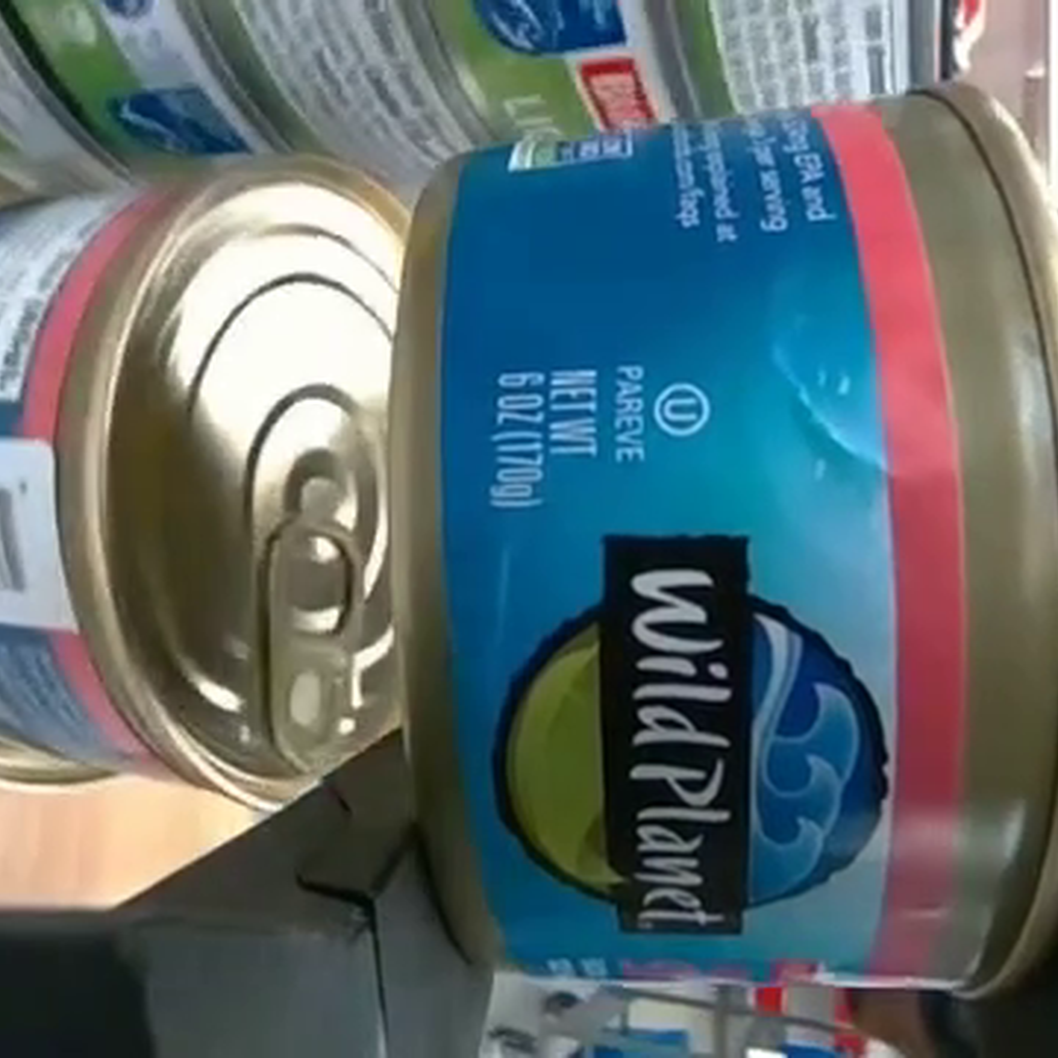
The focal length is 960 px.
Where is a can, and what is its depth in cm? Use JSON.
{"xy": [756, 548], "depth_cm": 6.2}
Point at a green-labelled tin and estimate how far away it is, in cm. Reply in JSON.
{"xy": [130, 57], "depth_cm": 13.4}
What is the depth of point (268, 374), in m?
0.11
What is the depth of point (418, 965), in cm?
6.3
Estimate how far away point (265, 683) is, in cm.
10.8
